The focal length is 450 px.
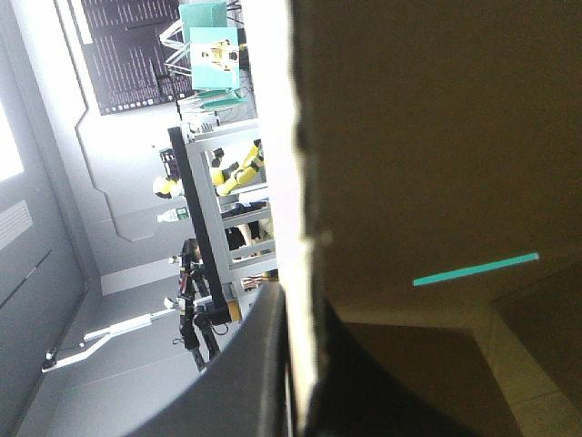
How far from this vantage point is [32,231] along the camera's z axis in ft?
14.353

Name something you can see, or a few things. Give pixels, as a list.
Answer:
- board (427, 137)

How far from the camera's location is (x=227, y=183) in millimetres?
3330

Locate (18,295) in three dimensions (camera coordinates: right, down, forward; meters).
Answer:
(-2.308, 0.852, 3.906)

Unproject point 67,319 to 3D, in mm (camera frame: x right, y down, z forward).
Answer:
(-2276, 1273, 4706)

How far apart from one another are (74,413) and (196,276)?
2.341 metres

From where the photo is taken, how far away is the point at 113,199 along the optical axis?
5274 millimetres

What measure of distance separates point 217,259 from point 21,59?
408.8 cm

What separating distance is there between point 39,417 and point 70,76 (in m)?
3.309

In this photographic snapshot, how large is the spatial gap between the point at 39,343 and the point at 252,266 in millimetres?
3129

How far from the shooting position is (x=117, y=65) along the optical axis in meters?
4.916

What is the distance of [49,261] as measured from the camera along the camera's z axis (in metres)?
4.580

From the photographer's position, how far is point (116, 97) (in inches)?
197.01

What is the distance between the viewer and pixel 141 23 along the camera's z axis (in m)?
4.846

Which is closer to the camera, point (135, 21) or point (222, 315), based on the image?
point (222, 315)

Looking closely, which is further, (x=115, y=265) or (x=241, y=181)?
(x=115, y=265)

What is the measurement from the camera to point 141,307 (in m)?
5.068

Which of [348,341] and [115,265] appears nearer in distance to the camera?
[348,341]
